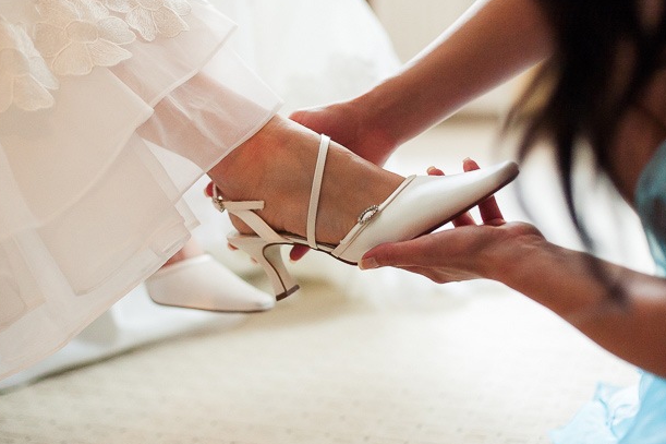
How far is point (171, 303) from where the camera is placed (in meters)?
0.98

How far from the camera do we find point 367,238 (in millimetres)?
708

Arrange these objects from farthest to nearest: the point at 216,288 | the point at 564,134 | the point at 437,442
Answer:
1. the point at 216,288
2. the point at 437,442
3. the point at 564,134

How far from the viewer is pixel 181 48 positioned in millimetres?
688

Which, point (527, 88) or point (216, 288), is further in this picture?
point (216, 288)

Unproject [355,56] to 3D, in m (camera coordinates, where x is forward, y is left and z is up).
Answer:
(1.20, -0.04, 0.28)

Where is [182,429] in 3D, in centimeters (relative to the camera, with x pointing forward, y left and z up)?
(85, 18, -25)

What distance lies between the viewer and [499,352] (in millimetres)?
1014

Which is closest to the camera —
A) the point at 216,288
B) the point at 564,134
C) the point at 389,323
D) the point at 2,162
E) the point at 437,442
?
the point at 564,134

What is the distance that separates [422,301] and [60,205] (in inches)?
27.6

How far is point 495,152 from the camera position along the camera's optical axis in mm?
606

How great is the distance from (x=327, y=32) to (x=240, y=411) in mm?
656

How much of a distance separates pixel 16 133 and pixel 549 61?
0.46 metres

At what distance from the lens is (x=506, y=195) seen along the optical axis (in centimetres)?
154

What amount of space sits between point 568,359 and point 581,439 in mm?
252

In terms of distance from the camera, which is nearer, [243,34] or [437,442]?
[437,442]

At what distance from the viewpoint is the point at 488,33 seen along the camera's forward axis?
29.5 inches

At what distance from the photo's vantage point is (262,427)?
2.76ft

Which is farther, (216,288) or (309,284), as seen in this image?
(309,284)

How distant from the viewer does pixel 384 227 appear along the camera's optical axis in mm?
697

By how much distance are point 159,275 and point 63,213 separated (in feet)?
1.13

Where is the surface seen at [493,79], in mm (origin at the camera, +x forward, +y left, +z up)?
(780, -174, 155)

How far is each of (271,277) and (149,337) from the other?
0.34 meters
